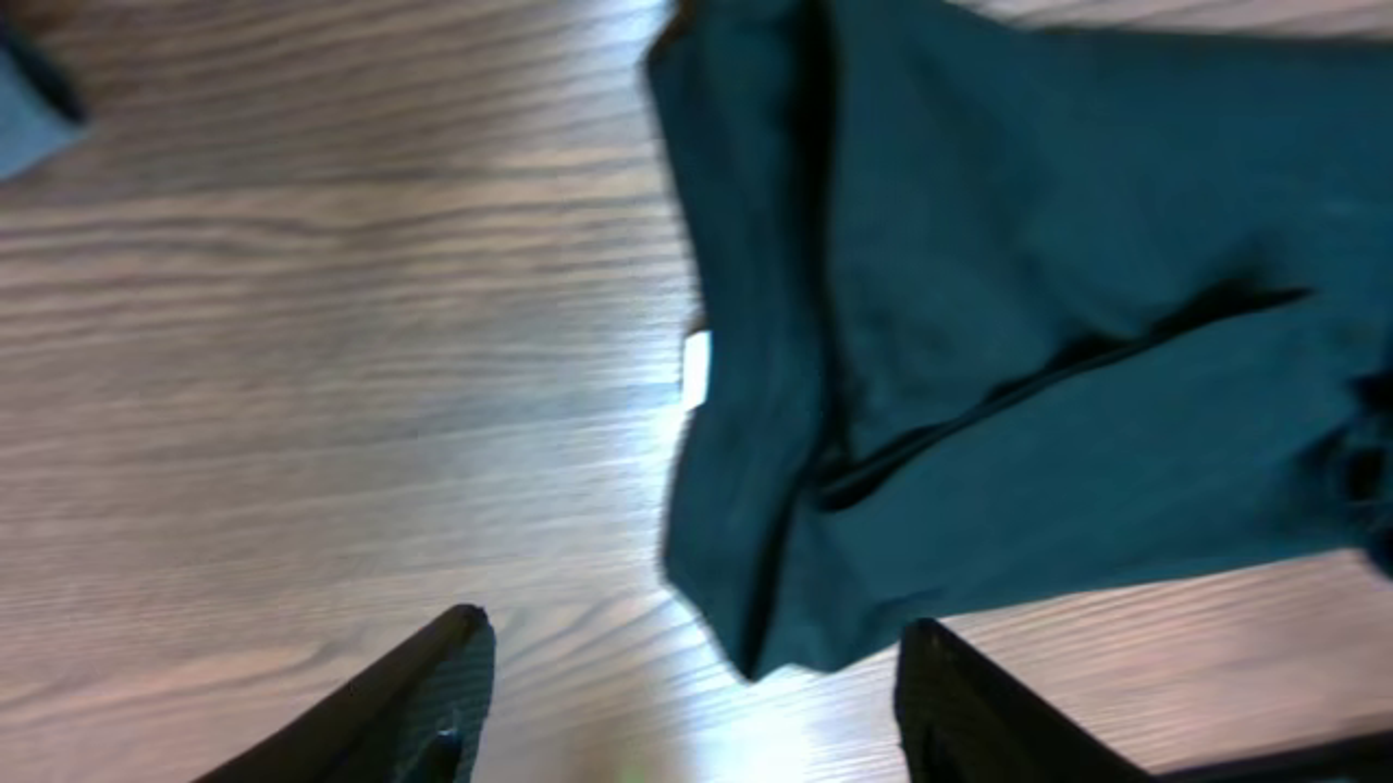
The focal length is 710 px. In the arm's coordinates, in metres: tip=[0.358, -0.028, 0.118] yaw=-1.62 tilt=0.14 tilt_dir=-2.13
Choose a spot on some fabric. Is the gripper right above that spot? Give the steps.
Fabric: pixel (1041, 229)
Spot straight below the gripper: (642, 291)
Gap right in the image: about 0.114 m
Gap up in the image: about 0.018 m
Image right, in the arm's axes = (cos(yaw), sin(yaw)) = (cos(-1.62), sin(-1.62)) = (-0.049, -0.999)
Image up, in the arm's axes = (-sin(yaw), cos(yaw)) = (0.999, -0.049)
Move = gap right * image right + gap up * image up = 0.114 * (-0.049, -0.999) + 0.018 * (0.999, -0.049) = (0.012, -0.115) m
New position = tip + move = (0.358, -0.028) + (0.012, -0.115) = (0.370, -0.143) m
Distance to move = sqrt(0.012^2 + (-0.115)^2) = 0.116 m
Lined up (within 0.02 m)? 0.116 >= 0.02, so no
